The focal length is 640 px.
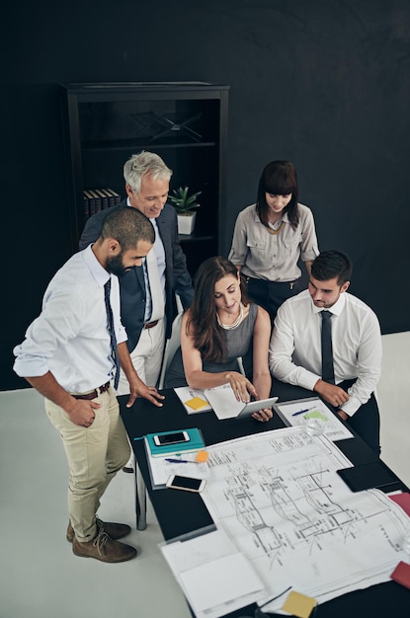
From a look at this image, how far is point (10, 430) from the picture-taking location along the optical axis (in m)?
4.08

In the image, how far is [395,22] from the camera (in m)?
4.53

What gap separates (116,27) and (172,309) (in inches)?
71.3

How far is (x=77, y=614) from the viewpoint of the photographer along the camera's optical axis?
8.95ft

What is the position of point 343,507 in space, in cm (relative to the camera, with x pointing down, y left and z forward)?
(68, -47, 216)

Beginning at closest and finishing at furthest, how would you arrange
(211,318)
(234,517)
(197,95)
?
(234,517) → (211,318) → (197,95)

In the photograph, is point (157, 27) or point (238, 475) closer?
point (238, 475)

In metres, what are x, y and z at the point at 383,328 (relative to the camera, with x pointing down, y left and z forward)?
(0.17, -1.54, 5.49)

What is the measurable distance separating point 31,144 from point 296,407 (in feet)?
8.03

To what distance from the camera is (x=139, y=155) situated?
328 centimetres

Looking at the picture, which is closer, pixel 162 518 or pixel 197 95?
pixel 162 518

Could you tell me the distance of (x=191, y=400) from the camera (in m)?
2.80

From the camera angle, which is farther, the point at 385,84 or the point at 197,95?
the point at 385,84

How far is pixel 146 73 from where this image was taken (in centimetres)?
410

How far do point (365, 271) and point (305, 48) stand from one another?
182cm

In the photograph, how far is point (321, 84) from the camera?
14.8ft

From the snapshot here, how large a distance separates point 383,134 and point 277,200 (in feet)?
5.55

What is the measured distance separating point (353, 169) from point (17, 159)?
8.08 feet

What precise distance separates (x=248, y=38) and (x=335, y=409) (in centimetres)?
260

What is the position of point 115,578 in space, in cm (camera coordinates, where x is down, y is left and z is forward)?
(124, 41, 292)

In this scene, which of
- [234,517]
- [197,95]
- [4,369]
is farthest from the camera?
[4,369]

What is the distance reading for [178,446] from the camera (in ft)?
8.07

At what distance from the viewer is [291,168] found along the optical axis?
3.57 metres
